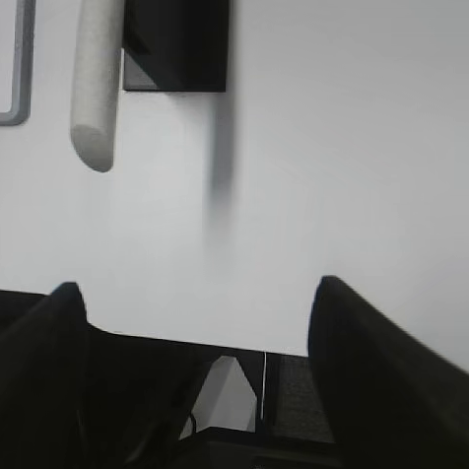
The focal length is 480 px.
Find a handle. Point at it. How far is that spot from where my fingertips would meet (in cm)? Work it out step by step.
Where the fingertips would meet: pixel (199, 319), depth ≈ 12.1 cm
Handle: pixel (100, 33), depth ≈ 22.1 cm
Ahead = object depth − fingertip depth = 22.1 − 12.1 = 10.0 cm
Right of the fingertips ≈ -4.6 cm
Down from the fingertips ≈ -10.9 cm
Straight-line distance = √(ahead² + right² + down²) = √(10.0² + (-4.6)² + (-10.9)²) = 15.5 cm
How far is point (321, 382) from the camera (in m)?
0.112
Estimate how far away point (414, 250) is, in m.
0.337
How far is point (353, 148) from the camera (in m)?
0.345
